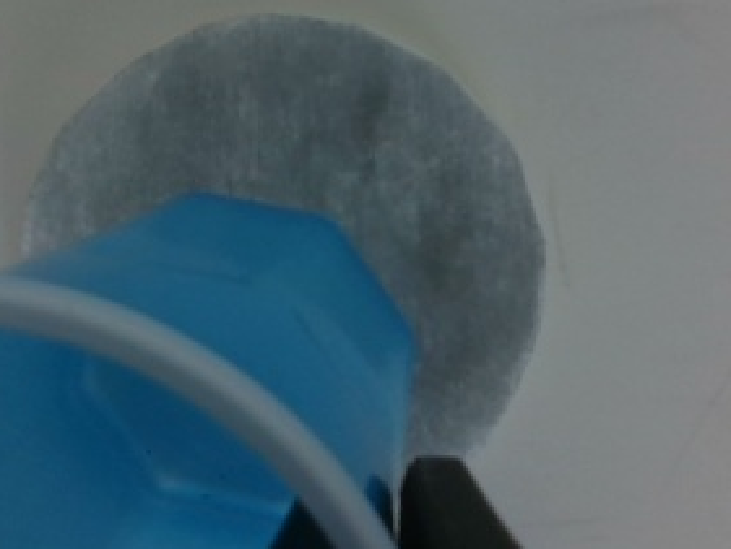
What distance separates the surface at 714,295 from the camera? Roughly 204 mm.
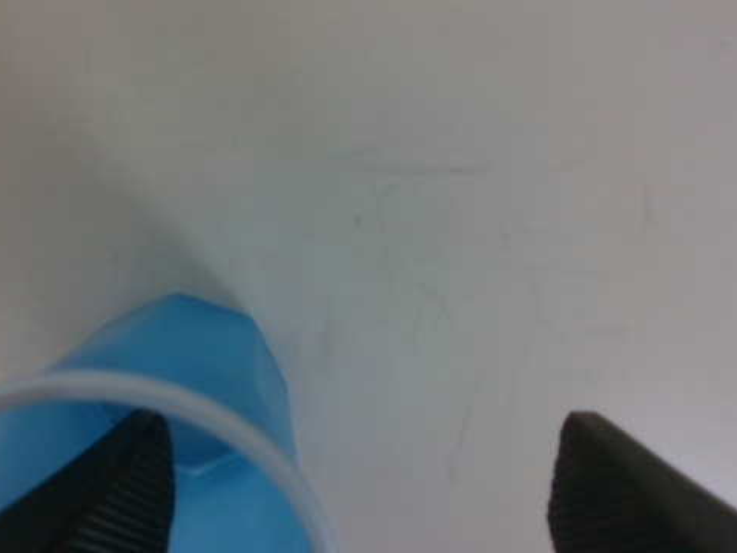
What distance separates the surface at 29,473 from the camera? Roughly 145 mm.
